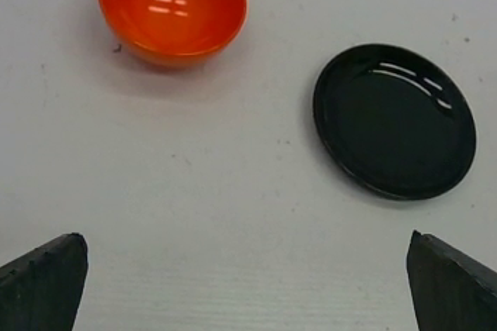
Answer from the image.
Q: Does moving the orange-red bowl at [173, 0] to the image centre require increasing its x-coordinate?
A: yes
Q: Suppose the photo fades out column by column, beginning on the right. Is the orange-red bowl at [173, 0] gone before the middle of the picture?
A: no
